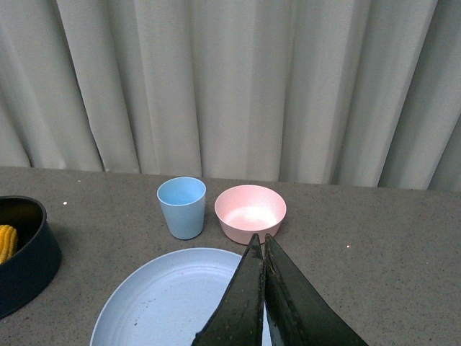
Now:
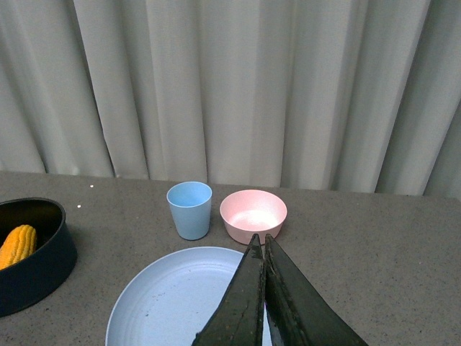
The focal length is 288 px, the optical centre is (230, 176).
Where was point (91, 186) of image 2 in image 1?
[79, 181]
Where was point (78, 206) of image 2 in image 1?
[64, 203]
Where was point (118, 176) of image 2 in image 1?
[107, 170]
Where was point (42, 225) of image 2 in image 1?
[23, 225]
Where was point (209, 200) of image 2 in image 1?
[203, 197]
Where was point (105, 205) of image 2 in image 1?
[93, 202]
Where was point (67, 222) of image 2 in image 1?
[50, 221]
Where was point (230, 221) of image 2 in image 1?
[225, 219]
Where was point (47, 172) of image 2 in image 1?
[32, 166]
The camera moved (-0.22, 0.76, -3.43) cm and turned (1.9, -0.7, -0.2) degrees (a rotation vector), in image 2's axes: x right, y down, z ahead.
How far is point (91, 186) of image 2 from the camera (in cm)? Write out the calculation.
In image 1: (79, 181)
Lens distortion: small
Without the rotation = (79, 181) rotated by (-1.9, 0.7, 0.2) degrees = (83, 190)
Parallax in x = 83 - 91 = -8 px, too small to triangulate
Depth by eye ≈ 66.3 cm
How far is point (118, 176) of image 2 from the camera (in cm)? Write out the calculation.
In image 1: (107, 170)
Lens distortion: small
Without the rotation = (107, 170) rotated by (-1.9, 0.7, 0.2) degrees = (111, 179)
Parallax in x = 111 - 118 = -7 px, too small to triangulate
Depth by eye ≈ 69.0 cm
